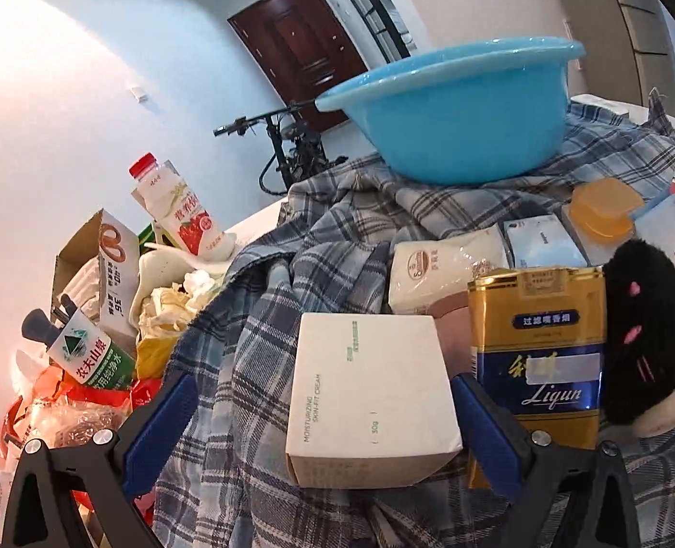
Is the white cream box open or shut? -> Shut
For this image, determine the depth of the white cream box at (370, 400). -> 87 mm.
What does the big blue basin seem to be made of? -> Plastic
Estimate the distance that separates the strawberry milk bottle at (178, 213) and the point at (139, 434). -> 339 mm.
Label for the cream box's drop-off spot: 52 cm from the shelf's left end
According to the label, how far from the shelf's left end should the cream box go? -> The cream box should go 52 cm from the shelf's left end.
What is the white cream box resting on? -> A rumpled plaid cloth
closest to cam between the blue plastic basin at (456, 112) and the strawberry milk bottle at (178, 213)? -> The blue plastic basin.
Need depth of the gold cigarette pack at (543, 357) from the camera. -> 83 mm.
